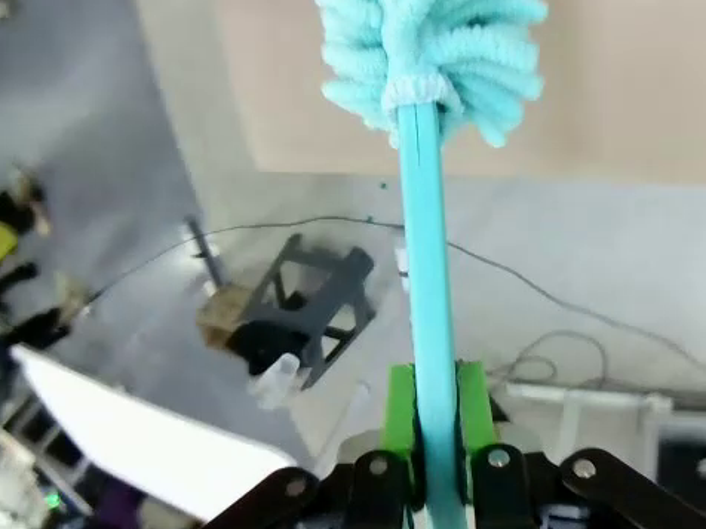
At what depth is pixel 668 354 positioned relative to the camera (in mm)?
1500

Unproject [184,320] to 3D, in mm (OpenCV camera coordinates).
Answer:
(-844, 284, 2602)

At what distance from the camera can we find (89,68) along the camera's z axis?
1.86 meters

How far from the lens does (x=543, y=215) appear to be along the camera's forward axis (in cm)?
142.0

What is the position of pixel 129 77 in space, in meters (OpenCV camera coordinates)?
(-0.839, -0.676, 1.797)

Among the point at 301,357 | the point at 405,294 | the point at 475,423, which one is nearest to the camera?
the point at 475,423

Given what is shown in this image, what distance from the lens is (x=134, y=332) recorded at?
9.704 feet

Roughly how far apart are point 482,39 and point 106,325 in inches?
133.19

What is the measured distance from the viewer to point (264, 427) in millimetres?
2916

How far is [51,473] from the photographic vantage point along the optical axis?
361.4 centimetres

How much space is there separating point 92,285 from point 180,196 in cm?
121.1

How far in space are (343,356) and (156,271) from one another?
983 millimetres

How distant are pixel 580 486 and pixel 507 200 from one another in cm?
142.6

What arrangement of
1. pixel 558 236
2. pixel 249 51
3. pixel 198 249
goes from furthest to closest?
pixel 198 249 → pixel 558 236 → pixel 249 51

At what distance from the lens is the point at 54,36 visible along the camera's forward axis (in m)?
1.85

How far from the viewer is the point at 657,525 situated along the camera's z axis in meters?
0.08

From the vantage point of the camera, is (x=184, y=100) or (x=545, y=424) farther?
(x=545, y=424)

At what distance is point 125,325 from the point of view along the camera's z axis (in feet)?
9.68

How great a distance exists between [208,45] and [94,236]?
1406 mm

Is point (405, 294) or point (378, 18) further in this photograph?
point (405, 294)

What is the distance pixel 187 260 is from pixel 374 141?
6.325ft

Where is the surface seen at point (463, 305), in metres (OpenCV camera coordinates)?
(0.364, 0.139, 1.750)

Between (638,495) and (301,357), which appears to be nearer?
(638,495)
